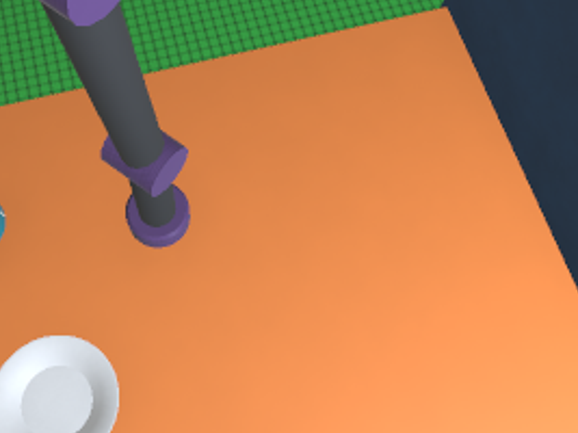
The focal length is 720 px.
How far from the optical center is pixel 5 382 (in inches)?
30.80

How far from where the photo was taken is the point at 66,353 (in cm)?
80.3

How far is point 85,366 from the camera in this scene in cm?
80.3

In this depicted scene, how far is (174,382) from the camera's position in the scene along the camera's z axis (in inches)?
32.13

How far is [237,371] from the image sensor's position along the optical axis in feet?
2.713

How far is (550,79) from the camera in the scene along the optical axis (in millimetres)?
826
